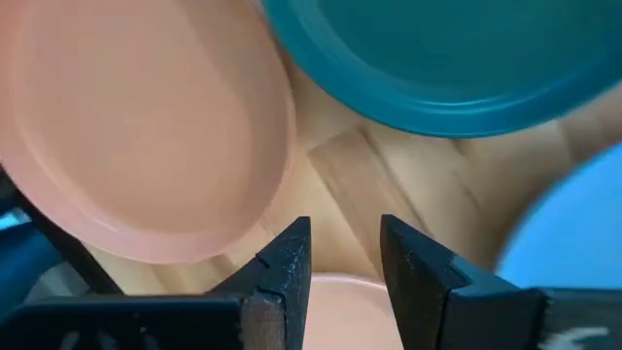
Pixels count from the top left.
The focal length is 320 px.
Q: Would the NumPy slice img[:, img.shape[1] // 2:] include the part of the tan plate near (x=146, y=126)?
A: no
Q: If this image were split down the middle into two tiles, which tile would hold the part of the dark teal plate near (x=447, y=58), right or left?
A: right
